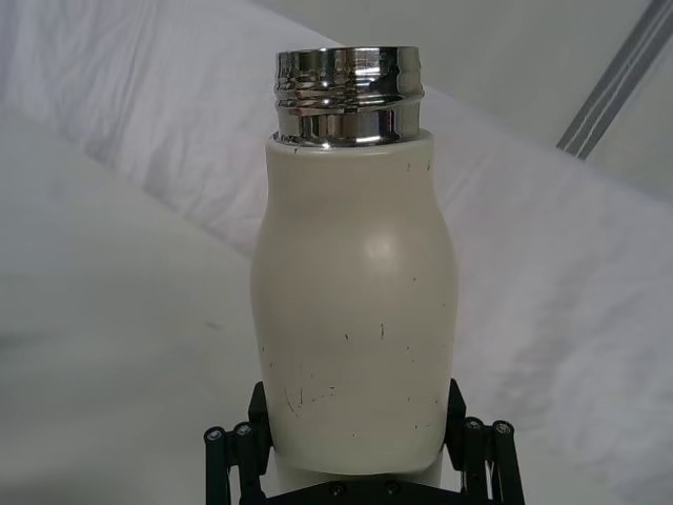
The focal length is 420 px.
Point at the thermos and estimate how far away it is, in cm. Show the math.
Pixel: (357, 327)
Edges: (354, 47), (354, 475)
Apparent span = 475 − 47 = 428 px
True span ≈ 13.0 cm
Distance from the camera = focal length × true span ÷ apparent span = 420 × 13.0 ÷ 428 = 12.8 cm
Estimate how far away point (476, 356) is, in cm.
56.5
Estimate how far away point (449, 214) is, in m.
0.54
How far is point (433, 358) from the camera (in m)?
0.13
